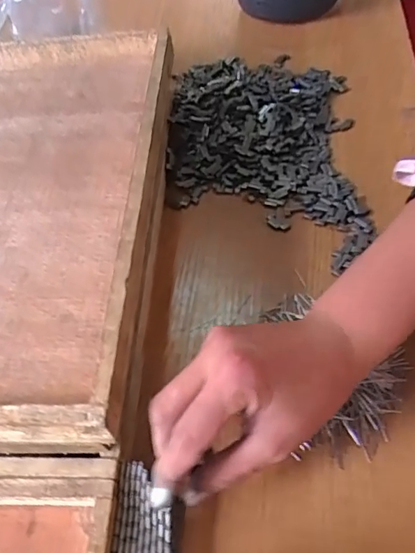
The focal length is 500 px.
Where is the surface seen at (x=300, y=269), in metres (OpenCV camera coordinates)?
(0.075, -0.006, 0.403)

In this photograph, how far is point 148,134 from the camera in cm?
38.5

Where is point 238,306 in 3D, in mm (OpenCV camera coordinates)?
(23, 23, 383)

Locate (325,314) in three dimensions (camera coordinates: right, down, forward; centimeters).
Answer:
(6.7, 2.2, 28.4)

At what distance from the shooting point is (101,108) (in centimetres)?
45.3

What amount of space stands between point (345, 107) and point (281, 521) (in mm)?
397

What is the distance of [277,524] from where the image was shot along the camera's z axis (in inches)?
11.52

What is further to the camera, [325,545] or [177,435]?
[325,545]

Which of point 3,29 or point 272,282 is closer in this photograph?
point 272,282

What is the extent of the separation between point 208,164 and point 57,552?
33.4cm

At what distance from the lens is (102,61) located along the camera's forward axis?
50.1 cm

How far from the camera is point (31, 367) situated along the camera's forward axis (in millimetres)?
296

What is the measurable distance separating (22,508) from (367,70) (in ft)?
1.722

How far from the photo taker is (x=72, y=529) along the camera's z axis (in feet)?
0.969

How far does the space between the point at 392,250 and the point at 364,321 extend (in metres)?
0.047

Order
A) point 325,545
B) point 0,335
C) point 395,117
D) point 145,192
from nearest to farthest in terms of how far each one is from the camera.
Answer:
point 325,545, point 0,335, point 145,192, point 395,117

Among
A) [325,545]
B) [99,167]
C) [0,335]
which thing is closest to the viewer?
[325,545]

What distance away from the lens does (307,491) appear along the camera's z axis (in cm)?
30.2

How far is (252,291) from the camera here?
1.268 ft

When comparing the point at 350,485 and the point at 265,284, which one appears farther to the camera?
the point at 265,284

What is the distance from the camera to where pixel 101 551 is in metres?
0.269

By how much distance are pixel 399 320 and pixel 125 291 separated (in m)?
0.157

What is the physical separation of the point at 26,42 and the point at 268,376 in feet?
1.441
